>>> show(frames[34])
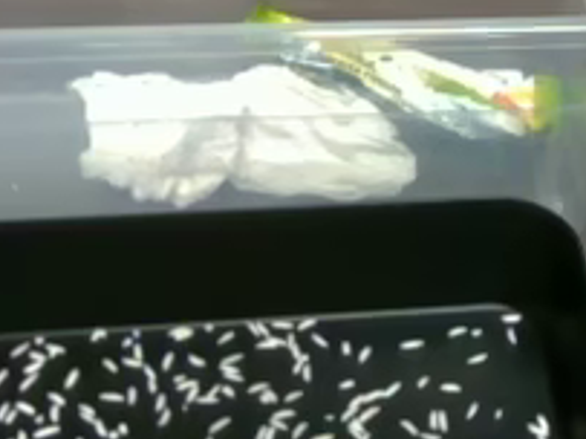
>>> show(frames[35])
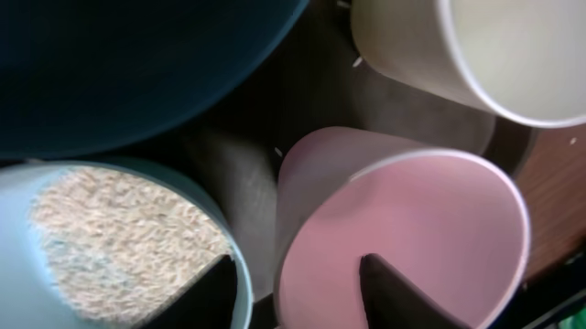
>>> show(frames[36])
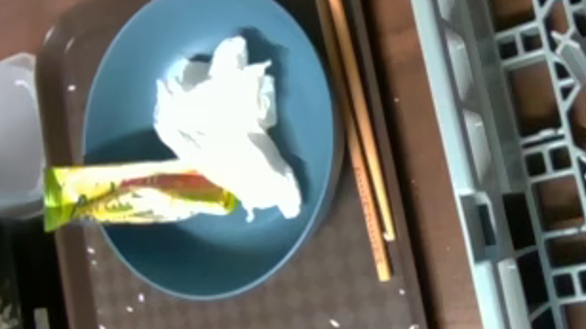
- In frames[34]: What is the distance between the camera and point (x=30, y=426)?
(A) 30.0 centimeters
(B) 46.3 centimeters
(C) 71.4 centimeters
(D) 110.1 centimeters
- A
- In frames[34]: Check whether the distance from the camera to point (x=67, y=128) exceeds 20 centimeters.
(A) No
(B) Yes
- B
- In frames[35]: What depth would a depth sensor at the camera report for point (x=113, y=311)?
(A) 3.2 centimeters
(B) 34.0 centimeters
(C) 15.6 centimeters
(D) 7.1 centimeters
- C
